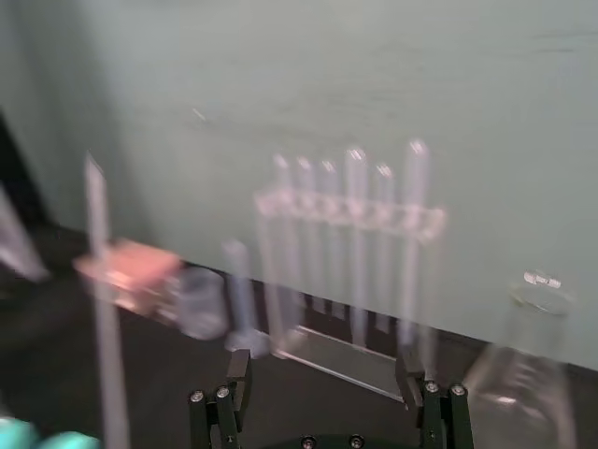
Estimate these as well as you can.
Which has the lower depth value, the surface at column 69, row 208 or the surface at column 351, row 356? The surface at column 351, row 356, it seems.
In terms of distance to the camera, which is greater: the surface at column 35, row 173 or the surface at column 569, row 204? That would be the surface at column 35, row 173.
Estimate how far from the lens the surface at column 59, row 337 is. Around 0.473 meters.
How much distance separates the camera from the surface at column 137, row 103? Estimated at 0.902 meters.
dist the surface at column 59, row 337 to the surface at column 69, row 208? It's about 1.010 meters.
Depth reading at the surface at column 376, row 42? I'd estimate 0.571 meters.
Roughly how far is the surface at column 351, row 356 from the surface at column 569, row 204 in the actual scene? I'd say 0.395 meters.
